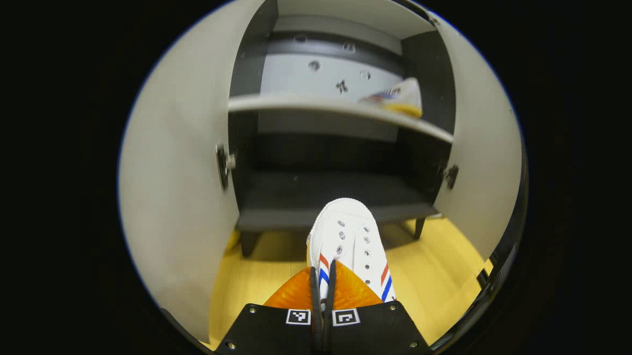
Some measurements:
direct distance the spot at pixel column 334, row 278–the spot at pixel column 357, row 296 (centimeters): 2.2
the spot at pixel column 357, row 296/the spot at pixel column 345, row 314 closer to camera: spot at pixel column 345, row 314
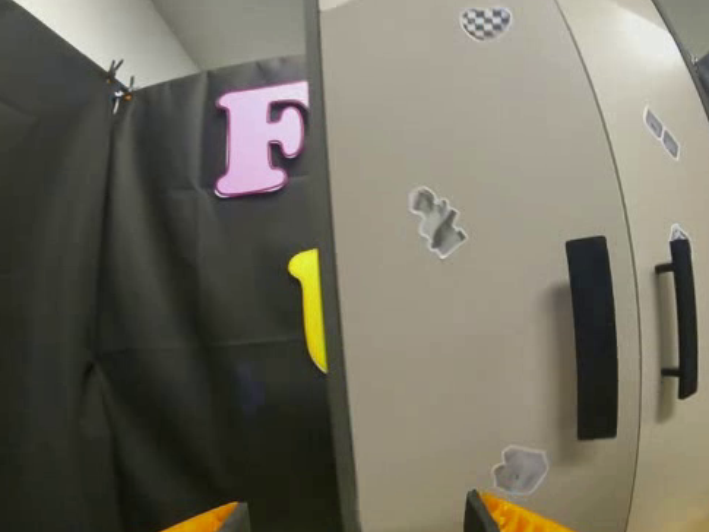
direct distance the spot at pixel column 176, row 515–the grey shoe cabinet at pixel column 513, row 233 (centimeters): 117.9
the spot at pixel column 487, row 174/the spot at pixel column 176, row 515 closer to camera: spot at pixel column 487, row 174
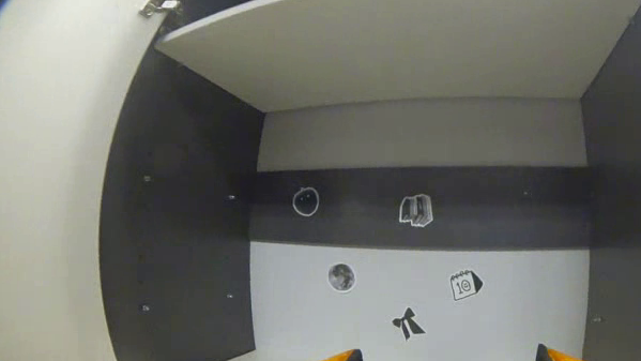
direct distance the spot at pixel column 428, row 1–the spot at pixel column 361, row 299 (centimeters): 39.4
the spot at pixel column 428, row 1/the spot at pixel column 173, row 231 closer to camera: spot at pixel column 428, row 1
